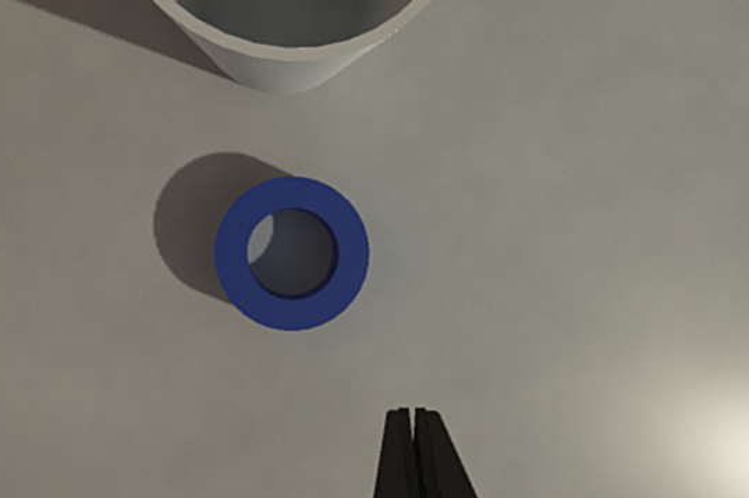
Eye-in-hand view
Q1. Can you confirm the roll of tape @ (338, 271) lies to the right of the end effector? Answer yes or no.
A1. No

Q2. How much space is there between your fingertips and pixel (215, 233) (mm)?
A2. 129 millimetres

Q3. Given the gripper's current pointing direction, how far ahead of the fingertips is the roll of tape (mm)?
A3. 95 millimetres

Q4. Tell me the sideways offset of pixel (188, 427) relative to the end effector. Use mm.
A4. 71 millimetres to the left

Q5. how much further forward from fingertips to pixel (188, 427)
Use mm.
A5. 78 millimetres

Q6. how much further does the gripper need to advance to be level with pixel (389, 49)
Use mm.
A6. 152 millimetres

